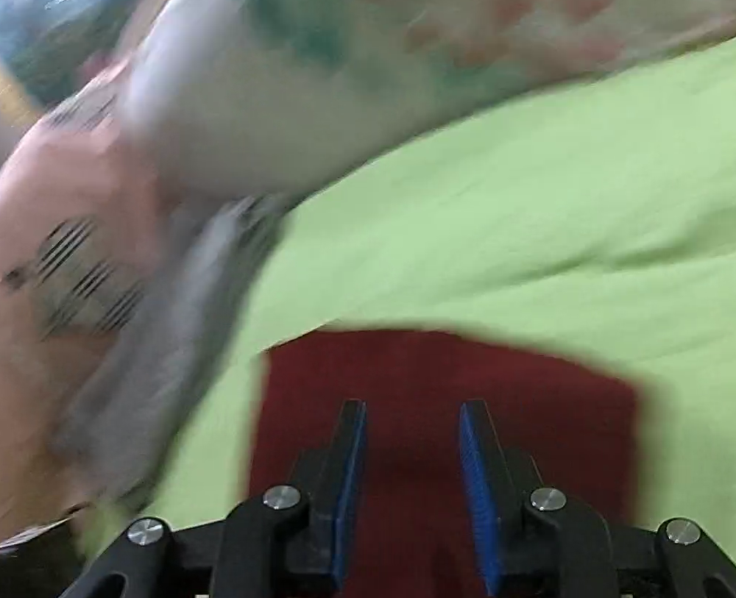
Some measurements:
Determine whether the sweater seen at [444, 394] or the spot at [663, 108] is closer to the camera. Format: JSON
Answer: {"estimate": "sweater seen at [444, 394]"}
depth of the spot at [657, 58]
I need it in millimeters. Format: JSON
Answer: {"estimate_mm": 320}
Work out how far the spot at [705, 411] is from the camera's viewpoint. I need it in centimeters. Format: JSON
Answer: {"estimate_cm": 17.5}
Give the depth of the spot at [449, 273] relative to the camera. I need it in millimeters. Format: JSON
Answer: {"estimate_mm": 368}
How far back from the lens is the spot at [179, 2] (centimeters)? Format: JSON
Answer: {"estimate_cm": 49.2}
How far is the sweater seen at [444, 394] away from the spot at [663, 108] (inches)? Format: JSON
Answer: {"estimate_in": 11.8}
